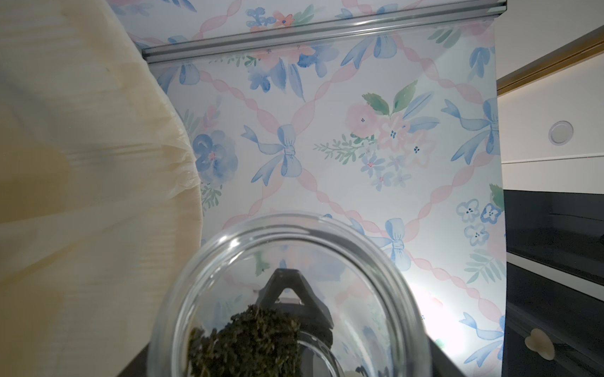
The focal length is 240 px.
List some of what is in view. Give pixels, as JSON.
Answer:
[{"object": "jar", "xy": [377, 292]}]

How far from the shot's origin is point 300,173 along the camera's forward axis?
0.670 metres

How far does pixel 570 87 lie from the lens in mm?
1528

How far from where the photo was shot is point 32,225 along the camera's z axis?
16.7 cm

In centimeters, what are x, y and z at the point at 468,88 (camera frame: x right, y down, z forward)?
(44.1, -24.8, 66.8)

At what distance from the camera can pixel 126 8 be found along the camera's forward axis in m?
0.491

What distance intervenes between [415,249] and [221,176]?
57.7cm

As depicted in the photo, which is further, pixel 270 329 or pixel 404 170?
pixel 404 170

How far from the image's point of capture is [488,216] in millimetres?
666

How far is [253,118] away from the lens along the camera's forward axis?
2.192 feet

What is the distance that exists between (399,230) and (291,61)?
0.530 m

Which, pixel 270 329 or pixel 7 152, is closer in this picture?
pixel 270 329

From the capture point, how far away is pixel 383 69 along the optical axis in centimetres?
66.7

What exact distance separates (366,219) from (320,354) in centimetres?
61.8

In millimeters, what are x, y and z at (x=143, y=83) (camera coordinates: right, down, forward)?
(-105, -65, 153)

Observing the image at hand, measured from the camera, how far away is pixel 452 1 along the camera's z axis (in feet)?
2.061

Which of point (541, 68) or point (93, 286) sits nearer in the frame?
point (93, 286)

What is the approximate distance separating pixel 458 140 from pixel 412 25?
0.309 metres
